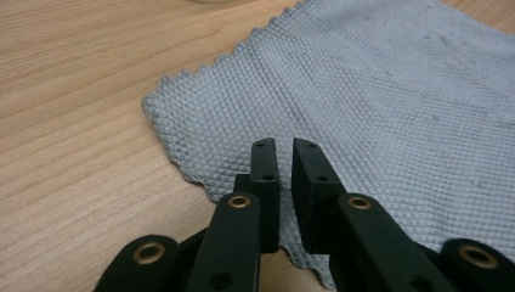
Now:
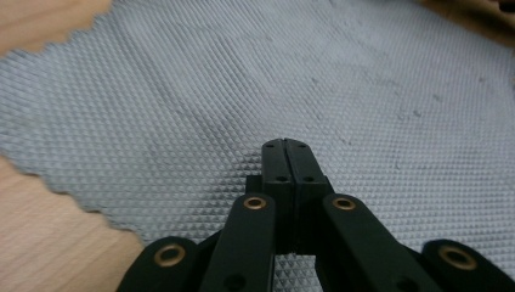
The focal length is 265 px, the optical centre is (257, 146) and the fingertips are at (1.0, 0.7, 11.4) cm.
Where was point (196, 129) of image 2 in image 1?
[330, 154]
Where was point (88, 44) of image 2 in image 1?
[231, 67]
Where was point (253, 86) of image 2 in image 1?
[378, 119]
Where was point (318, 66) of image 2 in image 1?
[438, 103]
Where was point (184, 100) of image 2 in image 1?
[318, 126]
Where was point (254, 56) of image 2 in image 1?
[376, 90]
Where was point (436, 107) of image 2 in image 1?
out of view
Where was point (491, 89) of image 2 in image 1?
out of view
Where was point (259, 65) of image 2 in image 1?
[381, 98]
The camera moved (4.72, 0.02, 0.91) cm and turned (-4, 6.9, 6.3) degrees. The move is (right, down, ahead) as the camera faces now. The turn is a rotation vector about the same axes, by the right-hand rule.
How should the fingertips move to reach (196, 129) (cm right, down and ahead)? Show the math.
Same point in image 1: (330, 154)
Lens distortion: small
Without the rotation = (330, 154) rotated by (4, -6.9, -6.3) degrees = (296, 129)
Parallax in x = 296 - 196 = 100 px
Pixels from centre = 296 - 257 = 39 px
Depth = (focal length * move right - pixels from centre * move ahead) / parallax = (265 * 4.72 - 39 * 0.91) / 100 = (1250.8 - 35.49) / 100 = 1215.31 / 100 = 12.2 cm
Right of the camera = (x - centre x) * depth / focal length = (196 - 257) * 12.2 / 265 = -2.8 cm
Down from the camera = (y - centre y) * depth / focal length = (129 - 146) * 12.2 / 265 = -0.8 cm
Offset = (right, down, depth) - fingertips = (-2.8, -0.8, 12.2) - (1.0, 0.7, 11.4) = (-3.8, -1.5, 0.8) cm
Would the fingertips close on that exact spot? maybe
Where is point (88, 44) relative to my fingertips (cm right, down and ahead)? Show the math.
Same point in image 1: (231, 67)
Lens distortion: small
Without the rotation = (231, 67) rotated by (4, -6.9, -6.3) degrees = (187, 50)
Parallax in x = 187 - 88 = 99 px
Pixels from centre = 187 - 257 = -70 px
Depth = (focal length * move right - pixels from centre * move ahead) / parallax = (265 * 4.72 - (-70) * 0.91) / 99 = (1250.8 - (-63.7)) / 99 = 1314.5 / 99 = 13.3 cm
Right of the camera ≈ -8.7 cm
Down from the camera ≈ -5.1 cm
Offset = (right, down, depth) - fingertips = (-8.7, -5.1, 13.3) - (1.0, 0.7, 11.4) = (-9.7, -5.8, 1.9) cm
Would the fingertips close on that exact spot? no
